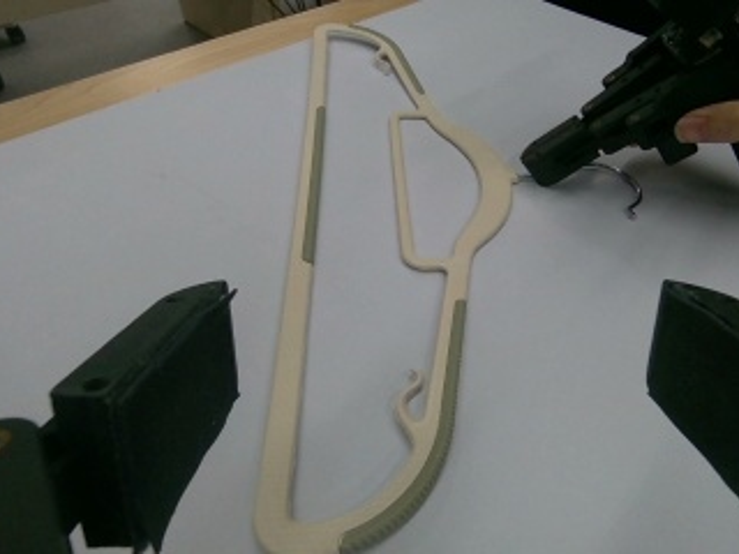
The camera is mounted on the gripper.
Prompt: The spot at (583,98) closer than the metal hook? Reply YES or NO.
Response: NO

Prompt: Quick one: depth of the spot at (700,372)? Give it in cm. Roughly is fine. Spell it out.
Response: eight centimetres

